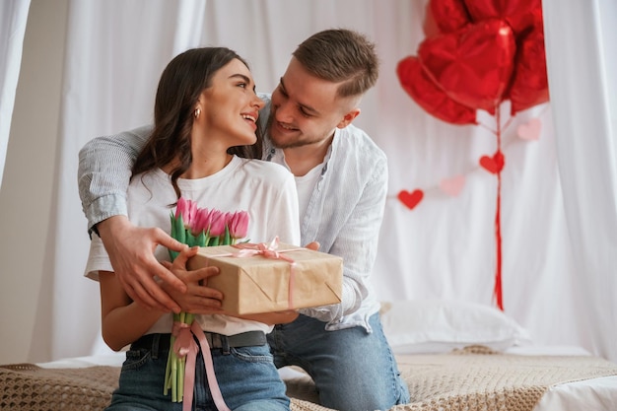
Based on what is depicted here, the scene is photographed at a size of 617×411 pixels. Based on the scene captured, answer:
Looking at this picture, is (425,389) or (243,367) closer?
(243,367)

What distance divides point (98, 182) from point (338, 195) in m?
0.74

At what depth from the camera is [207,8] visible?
2.99 metres

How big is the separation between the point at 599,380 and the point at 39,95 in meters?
2.20

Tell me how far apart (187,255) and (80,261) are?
1158 millimetres

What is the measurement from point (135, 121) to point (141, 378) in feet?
3.61

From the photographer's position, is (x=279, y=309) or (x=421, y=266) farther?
(x=421, y=266)

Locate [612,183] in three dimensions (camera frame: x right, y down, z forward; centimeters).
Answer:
(84, -6, 209)

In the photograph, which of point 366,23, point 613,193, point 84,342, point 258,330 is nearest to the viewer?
point 258,330

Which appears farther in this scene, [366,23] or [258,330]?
[366,23]

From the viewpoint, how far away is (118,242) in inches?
58.1

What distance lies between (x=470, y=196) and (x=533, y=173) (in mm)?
293

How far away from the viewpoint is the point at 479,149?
3.44 meters

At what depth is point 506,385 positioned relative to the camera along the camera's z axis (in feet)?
6.54

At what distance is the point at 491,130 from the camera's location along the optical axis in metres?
3.41

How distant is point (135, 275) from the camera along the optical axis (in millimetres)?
1434

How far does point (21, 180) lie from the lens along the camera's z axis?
9.63 feet

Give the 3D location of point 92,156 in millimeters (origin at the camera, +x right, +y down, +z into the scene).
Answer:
(-493, -112, 1730)

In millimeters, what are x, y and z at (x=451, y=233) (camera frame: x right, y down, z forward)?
(656, 126, 3479)

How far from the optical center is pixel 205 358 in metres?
1.47

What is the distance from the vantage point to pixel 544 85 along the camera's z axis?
297 centimetres

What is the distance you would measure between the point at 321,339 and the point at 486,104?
55.4 inches

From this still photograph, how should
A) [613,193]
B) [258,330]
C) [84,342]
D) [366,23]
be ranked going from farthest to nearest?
[366,23] → [84,342] → [613,193] → [258,330]
